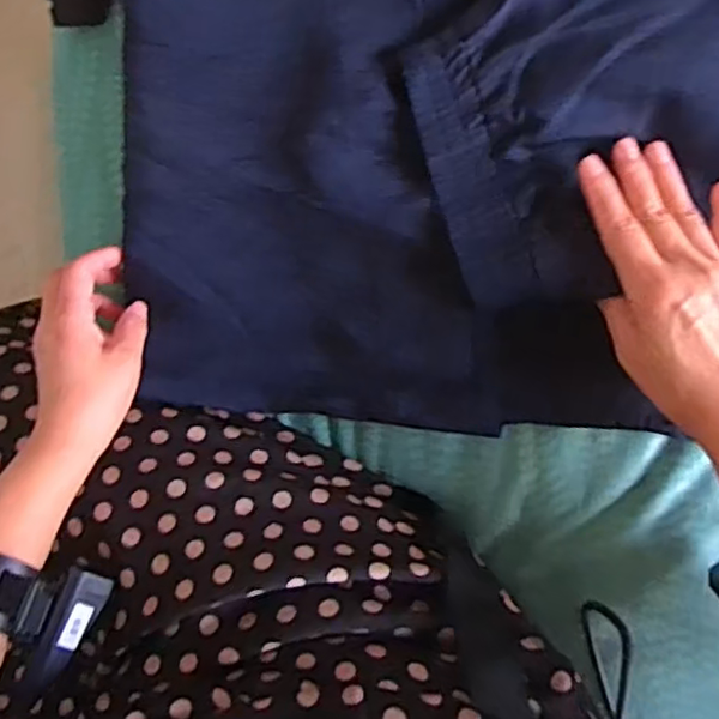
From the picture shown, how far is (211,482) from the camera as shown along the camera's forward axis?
47.2 cm

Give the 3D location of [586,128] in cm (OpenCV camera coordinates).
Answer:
(13.0, -13.5, 43.9)

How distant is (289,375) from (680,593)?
27.1 cm

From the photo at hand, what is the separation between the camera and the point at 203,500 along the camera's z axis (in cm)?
46.8

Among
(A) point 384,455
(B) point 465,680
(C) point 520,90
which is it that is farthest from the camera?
(A) point 384,455

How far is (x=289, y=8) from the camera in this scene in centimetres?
46.3

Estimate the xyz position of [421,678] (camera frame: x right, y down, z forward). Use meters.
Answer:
(0.029, 0.158, 0.405)

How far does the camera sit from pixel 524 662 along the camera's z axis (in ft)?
1.385

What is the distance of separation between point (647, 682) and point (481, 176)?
12.73 inches

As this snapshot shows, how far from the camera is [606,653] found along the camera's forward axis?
1.658 ft

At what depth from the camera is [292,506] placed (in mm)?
471

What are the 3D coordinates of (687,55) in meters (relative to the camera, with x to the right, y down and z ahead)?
(0.181, -0.172, 0.425)

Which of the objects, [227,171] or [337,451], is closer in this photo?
[227,171]

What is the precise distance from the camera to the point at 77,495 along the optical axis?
467 millimetres

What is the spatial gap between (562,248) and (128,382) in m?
0.274

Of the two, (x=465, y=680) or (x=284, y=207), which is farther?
(x=284, y=207)

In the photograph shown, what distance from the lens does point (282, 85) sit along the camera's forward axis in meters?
0.469

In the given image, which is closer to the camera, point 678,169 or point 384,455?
point 678,169

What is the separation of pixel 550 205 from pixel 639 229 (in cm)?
5.1

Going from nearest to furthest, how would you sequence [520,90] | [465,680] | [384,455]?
[465,680], [520,90], [384,455]

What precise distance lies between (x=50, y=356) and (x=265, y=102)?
21.0 centimetres

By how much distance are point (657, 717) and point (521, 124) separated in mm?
367

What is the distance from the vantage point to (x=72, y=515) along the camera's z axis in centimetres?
46.7
